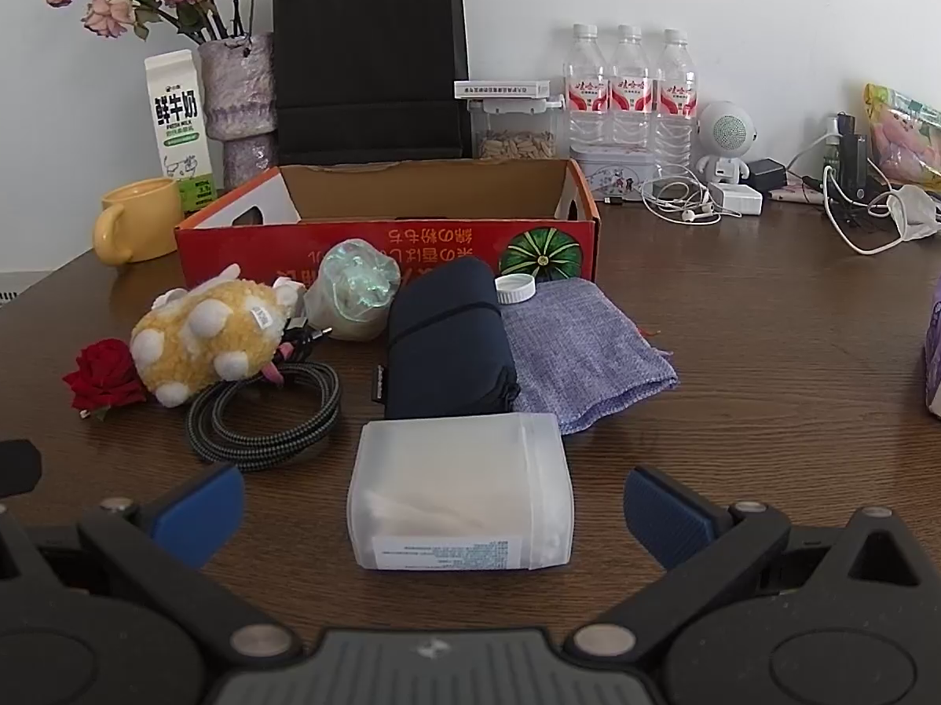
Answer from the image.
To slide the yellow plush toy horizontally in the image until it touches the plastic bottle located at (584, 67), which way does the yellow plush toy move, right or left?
Right.
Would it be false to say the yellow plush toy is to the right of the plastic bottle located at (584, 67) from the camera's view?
Yes.
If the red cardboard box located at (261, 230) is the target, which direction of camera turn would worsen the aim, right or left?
Right.
